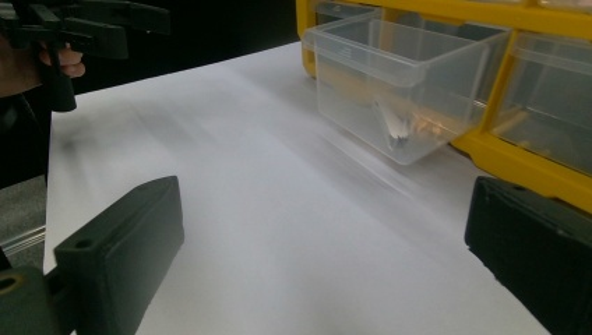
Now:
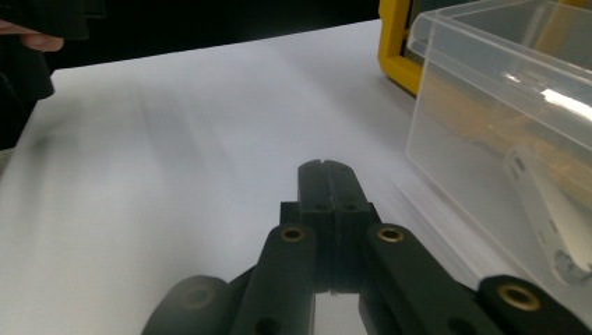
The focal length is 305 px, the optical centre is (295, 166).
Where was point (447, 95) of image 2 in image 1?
[329, 70]
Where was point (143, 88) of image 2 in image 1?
[133, 104]
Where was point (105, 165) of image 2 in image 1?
[122, 150]
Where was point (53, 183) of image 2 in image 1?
[89, 164]
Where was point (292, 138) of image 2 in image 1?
[251, 120]
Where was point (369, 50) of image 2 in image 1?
[299, 62]
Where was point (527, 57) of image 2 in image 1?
[346, 43]
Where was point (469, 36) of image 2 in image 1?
[327, 38]
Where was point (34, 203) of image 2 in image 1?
[80, 175]
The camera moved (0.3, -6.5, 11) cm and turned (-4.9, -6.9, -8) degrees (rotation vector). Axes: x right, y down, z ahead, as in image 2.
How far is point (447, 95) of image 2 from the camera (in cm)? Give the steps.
In image 1: (329, 70)
Lens distortion: small
With the camera's turn undone = (329, 70) rotated by (4.9, 6.9, 8) degrees = (384, 46)
Parallax in x = 384 - 447 = -63 px
Pixels from centre = 384 - 295 = 89 px
Depth = (focal length × move right - pixels from centre × move ahead) / parallax = (305 × 0.3 - 89 × 11) / (-63) = (91.5 - 979) / (-63) = -887.5 / (-63) = 14.1 cm
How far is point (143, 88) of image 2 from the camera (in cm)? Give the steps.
In image 1: (133, 104)
Lens distortion: small
With the camera's turn undone = (133, 104) rotated by (4.9, 6.9, 8) degrees = (186, 61)
Parallax in x = 186 - 143 = 43 px
Pixels from centre = 186 - 295 = -109 px
Depth = (focal length × move right - pixels from centre × move ahead) / parallax = (305 × 0.3 - (-109) × 11) / 43 = (91.5 - (-1199)) / 43 = 1290.5 / 43 = 30.0 cm
